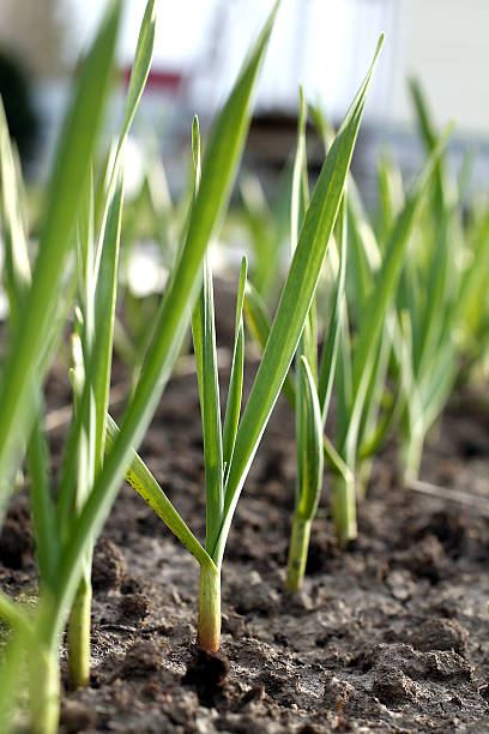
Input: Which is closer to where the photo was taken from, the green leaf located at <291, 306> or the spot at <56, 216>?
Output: It looks like the spot at <56, 216> is nearer.
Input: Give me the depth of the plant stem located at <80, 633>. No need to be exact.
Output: 17 inches or so.
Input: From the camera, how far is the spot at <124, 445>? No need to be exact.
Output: The depth is 15 inches.
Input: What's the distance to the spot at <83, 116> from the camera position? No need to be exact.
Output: Somewhere near 13 inches.
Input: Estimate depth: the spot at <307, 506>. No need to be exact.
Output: The depth is 21 inches.
